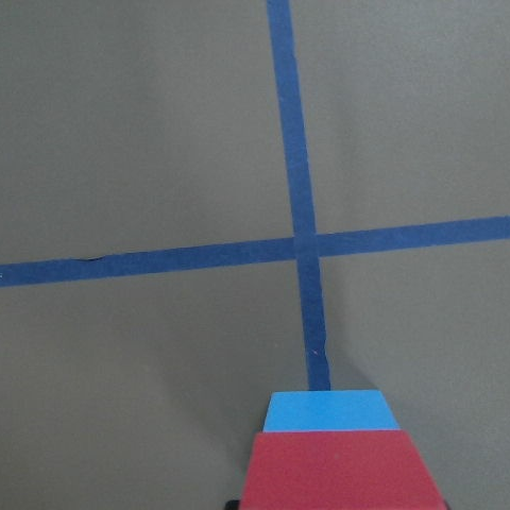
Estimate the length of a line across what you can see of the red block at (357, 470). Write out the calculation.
Real size ≈ 5.1 cm
Edges: (249, 470), (427, 470)
Size in the image = 427 - 249 = 178 px
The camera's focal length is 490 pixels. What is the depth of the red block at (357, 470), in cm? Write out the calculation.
Distance = focal length × real size / size in the image = 490 × 5.1 / 178 = 14.0 cm
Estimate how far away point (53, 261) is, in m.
0.22
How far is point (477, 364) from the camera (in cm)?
22.0
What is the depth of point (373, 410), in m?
0.19
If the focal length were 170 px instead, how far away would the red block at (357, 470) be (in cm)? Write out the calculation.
Distance = focal length × real size / size in the image = 170 × 5.1 / 178 = 4.9 cm
